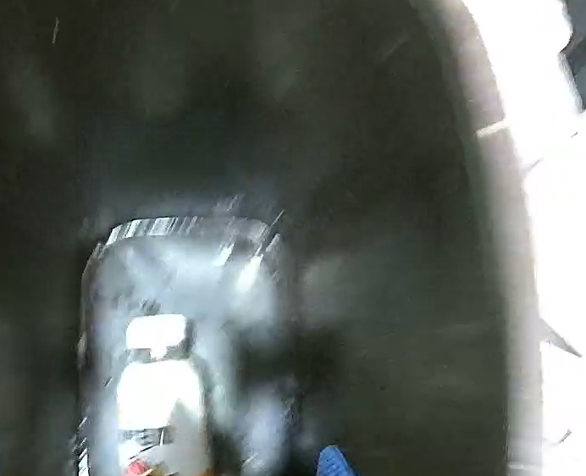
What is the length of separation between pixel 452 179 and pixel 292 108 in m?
0.095

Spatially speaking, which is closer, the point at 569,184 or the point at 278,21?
the point at 278,21

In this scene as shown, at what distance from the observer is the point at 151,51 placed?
0.642 ft

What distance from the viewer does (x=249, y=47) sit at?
189mm

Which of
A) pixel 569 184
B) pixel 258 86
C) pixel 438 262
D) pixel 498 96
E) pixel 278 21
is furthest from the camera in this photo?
pixel 569 184

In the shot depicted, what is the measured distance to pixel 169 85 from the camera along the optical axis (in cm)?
21.3

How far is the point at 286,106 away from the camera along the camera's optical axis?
8.14 inches

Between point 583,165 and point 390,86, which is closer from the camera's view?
point 390,86

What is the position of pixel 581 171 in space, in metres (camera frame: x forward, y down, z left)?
(0.272, -0.044, -0.172)

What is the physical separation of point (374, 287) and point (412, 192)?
4.4 cm

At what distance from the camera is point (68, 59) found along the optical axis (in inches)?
7.40

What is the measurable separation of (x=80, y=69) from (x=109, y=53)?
0.014m

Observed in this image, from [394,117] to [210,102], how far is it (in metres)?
0.096

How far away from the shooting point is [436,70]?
12.8cm

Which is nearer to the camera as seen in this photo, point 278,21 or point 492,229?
point 492,229

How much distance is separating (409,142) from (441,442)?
0.082 meters

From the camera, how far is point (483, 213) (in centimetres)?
11.6

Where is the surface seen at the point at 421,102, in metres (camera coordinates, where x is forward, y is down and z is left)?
(0.137, -0.037, -0.036)

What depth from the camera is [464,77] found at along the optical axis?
117mm

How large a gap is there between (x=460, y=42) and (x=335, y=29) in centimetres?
5.9

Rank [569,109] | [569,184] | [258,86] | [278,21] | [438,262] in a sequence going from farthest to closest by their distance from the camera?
[569,184] → [569,109] → [258,86] → [278,21] → [438,262]

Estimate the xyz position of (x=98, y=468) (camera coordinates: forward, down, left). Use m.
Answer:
(0.266, 0.134, 0.109)

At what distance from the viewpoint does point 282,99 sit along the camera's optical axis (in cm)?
20.5
